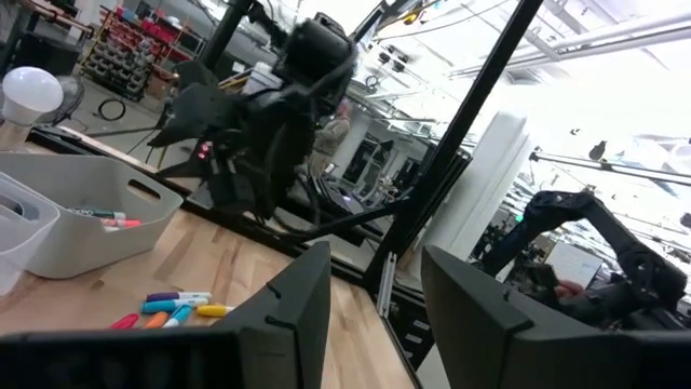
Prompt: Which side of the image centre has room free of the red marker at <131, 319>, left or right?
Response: right

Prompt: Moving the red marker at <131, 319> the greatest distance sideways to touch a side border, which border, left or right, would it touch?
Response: right

